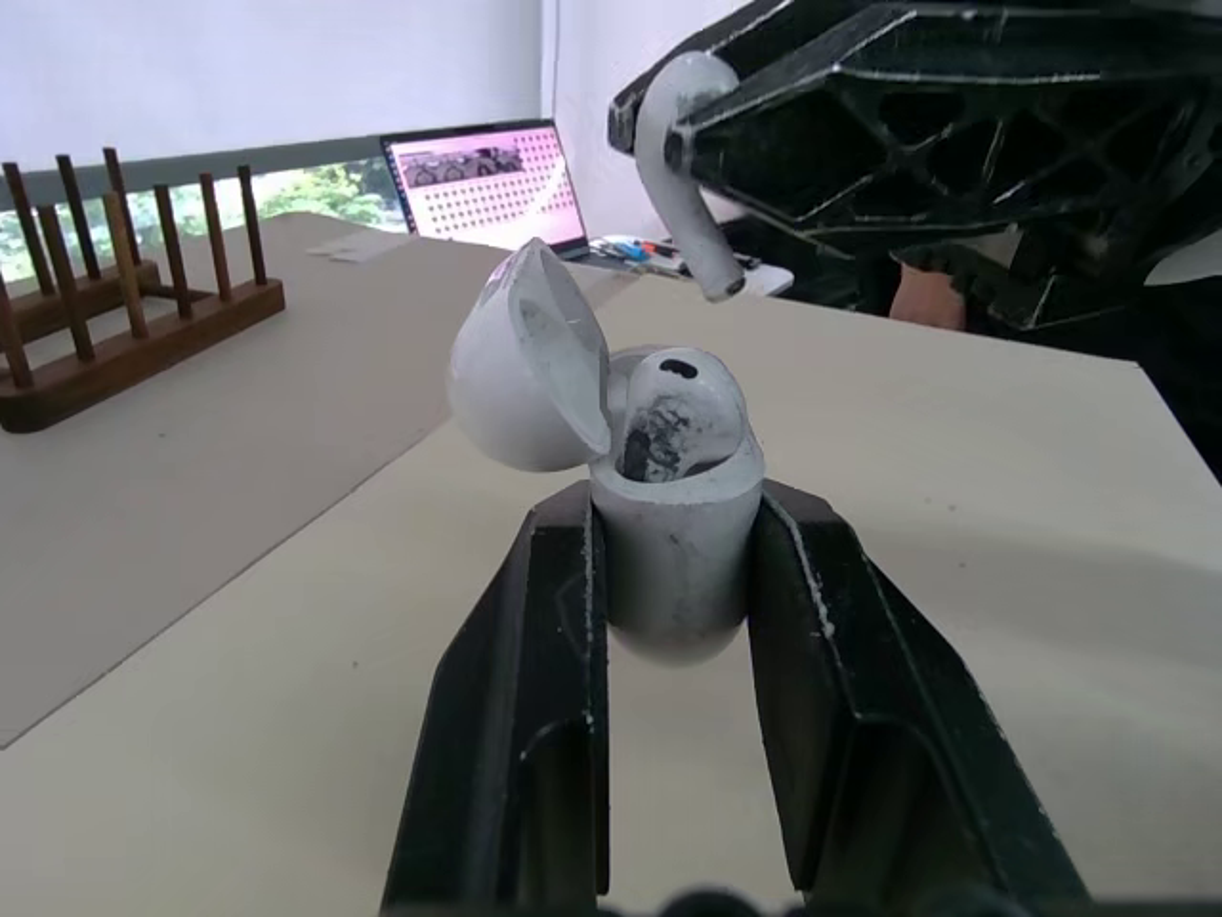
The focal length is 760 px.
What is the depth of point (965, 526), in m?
0.33
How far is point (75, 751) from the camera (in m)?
0.20
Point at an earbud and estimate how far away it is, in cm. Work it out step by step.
Pixel: (684, 411)
Opposite edges: (626, 410), (745, 426)
Apparent size = √((745 − 626)² + (426 − 410)²) = 120 px
Actual size ≈ 1.4 cm
Depth = focal length × actual size ÷ apparent size = 760 × 1.4 ÷ 120 = 8.9 cm
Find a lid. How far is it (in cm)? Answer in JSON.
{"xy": [527, 358], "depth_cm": 7.7}
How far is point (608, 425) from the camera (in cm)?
8.6
